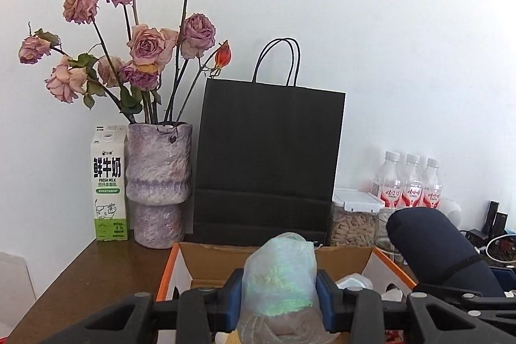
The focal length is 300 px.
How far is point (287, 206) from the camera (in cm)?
54.4
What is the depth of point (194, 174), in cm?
56.3
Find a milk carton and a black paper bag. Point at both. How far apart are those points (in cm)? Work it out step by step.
Milk carton: at (109, 184), depth ≈ 50.5 cm
Black paper bag: at (270, 152), depth ≈ 51.7 cm
Gap across the image ≈ 32.2 cm
Depth gap = 51.7 − 50.5 = 1.2 cm
Straight-line distance = √(gap across the image² + depth gap²) = √(32.2² + 1.2²) = 32.2 cm
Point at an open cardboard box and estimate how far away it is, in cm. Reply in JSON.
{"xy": [205, 263], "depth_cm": 43.7}
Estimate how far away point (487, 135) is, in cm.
67.4
